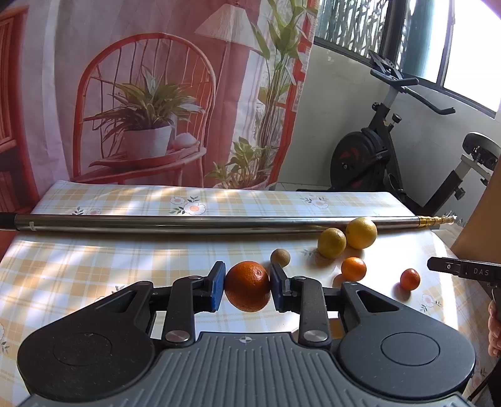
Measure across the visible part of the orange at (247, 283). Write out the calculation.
True size ≈ 3.2 cm
Edge pixels: (247, 260), (247, 312)
Size in pixels = 312 − 260 = 52 px
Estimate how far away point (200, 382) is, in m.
0.043
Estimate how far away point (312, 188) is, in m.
1.653
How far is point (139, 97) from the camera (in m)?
0.471
